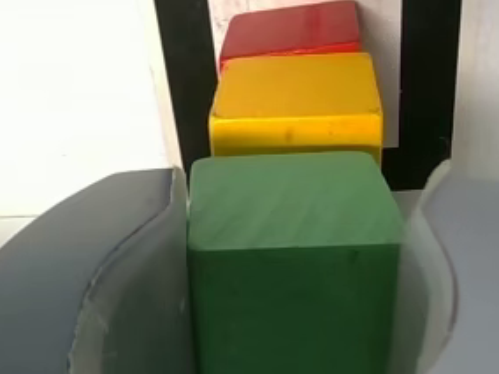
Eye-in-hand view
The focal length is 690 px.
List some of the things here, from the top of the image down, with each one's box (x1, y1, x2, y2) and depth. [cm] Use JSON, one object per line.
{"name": "red cube", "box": [220, 0, 362, 70], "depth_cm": 20.2}
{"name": "yellow cube", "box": [209, 53, 383, 162], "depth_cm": 16.5}

